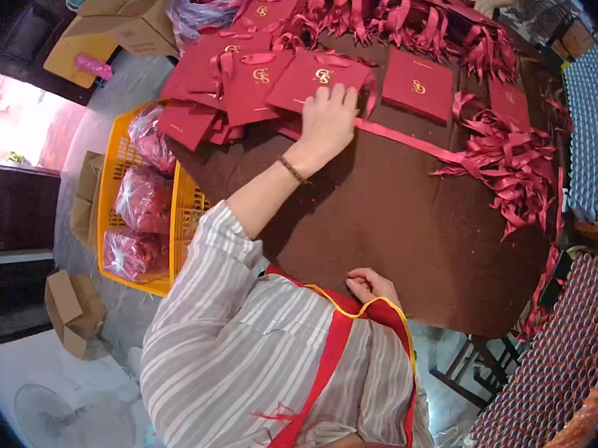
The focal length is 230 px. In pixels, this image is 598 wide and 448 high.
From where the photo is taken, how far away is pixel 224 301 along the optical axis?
24.0cm

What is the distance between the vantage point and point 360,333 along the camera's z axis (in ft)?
0.760

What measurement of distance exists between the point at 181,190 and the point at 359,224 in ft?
1.744

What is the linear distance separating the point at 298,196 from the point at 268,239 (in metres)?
0.101

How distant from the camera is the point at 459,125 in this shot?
1.193 ft

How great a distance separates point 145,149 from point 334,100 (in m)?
0.598

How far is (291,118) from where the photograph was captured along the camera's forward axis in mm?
412

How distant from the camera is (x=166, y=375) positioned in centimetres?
12.8

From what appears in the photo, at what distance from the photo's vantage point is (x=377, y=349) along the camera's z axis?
0.225 metres

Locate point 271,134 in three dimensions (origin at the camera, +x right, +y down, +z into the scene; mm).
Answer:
(-54, -173, 423)

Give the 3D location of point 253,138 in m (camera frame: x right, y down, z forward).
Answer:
(-0.089, -0.166, 0.426)

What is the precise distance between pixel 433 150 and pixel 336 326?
366mm

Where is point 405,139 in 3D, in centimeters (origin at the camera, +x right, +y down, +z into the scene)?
(20.1, -16.2, 38.7)

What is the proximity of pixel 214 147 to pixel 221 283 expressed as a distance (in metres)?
0.303

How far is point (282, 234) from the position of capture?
43.8 centimetres

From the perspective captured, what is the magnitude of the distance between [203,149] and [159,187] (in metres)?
0.349

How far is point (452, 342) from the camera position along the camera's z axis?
0.841 metres

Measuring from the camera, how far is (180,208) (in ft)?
2.096
